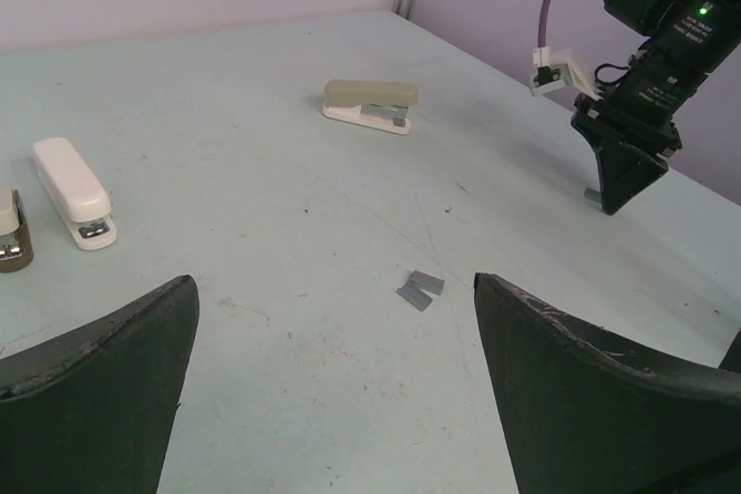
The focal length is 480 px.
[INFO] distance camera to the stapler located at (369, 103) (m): 0.546
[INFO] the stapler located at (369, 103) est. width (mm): 50
